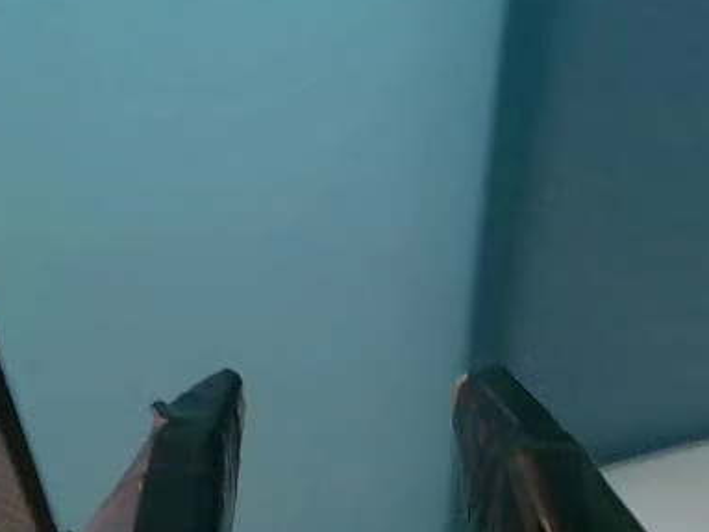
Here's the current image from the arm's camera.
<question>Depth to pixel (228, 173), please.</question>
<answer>60.3 cm</answer>
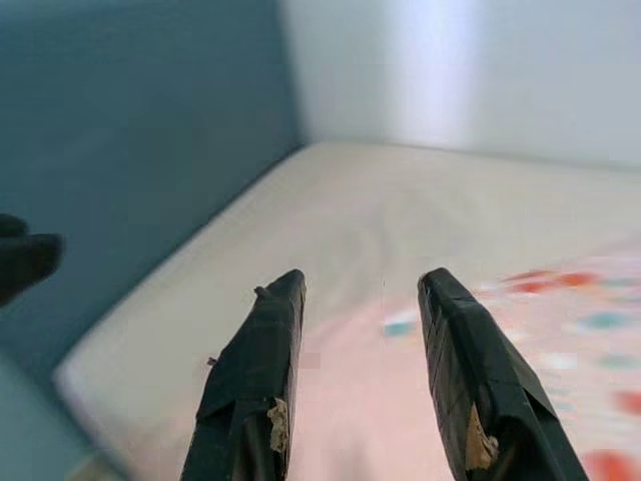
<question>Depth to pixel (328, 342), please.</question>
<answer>41.1 cm</answer>
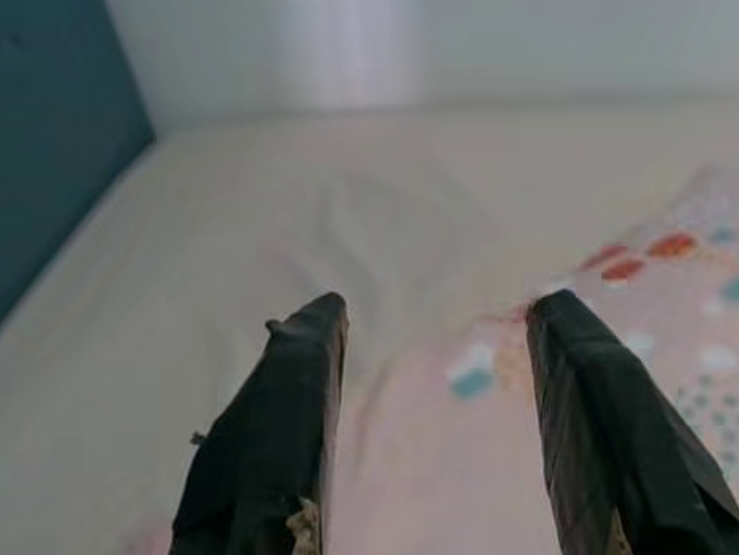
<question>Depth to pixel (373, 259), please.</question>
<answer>75.1 cm</answer>
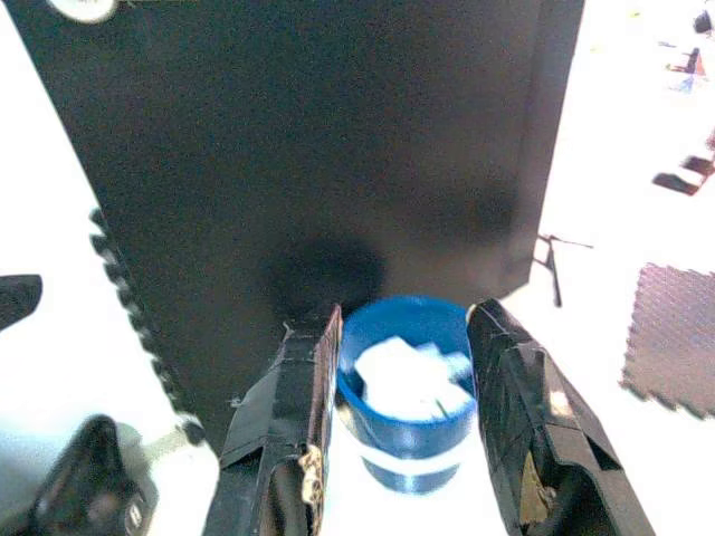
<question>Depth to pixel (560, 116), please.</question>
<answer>88.6 cm</answer>
